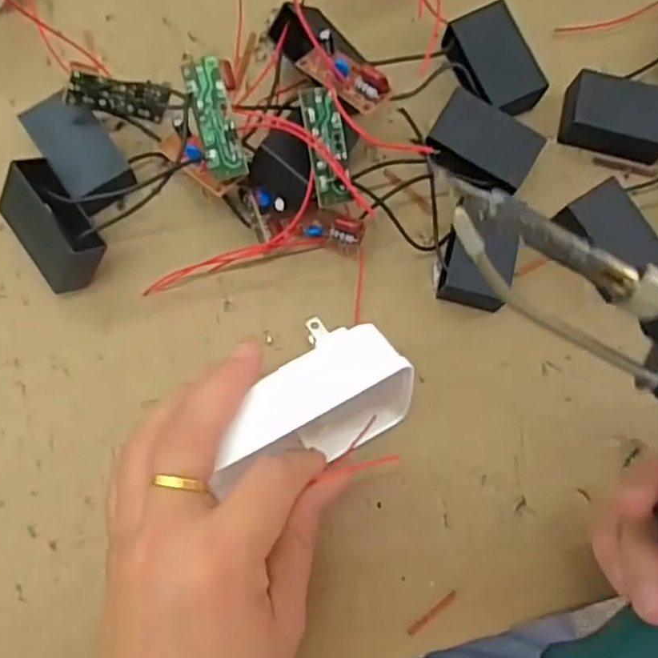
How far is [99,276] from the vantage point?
0.896ft

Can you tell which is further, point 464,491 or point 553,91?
point 553,91

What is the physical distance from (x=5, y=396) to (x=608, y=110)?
0.301 m

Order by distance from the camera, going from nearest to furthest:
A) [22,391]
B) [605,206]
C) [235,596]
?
1. [235,596]
2. [22,391]
3. [605,206]

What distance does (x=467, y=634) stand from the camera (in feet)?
0.825

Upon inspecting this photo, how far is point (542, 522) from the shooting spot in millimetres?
268

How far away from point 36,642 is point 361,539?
14.2 centimetres

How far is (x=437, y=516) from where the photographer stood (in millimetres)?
264

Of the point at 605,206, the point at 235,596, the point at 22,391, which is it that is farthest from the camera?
the point at 605,206

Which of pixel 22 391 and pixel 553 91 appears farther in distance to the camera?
pixel 553 91

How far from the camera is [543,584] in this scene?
0.262m

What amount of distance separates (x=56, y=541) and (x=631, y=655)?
0.233m

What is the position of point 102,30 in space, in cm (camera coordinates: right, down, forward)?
(-10.9, -13.7, 30.7)

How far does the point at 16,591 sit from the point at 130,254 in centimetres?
15.2

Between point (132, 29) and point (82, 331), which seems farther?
point (132, 29)

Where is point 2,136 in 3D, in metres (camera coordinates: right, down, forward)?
(-0.152, -0.085, 0.289)

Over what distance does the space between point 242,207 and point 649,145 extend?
0.636ft

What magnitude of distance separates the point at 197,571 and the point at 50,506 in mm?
108

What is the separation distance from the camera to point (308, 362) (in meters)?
0.230

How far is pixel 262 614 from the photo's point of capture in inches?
7.23

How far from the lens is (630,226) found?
0.298 meters

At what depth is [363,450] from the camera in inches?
10.50

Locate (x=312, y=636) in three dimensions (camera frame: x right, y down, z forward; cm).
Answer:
(-0.7, 13.0, 24.1)
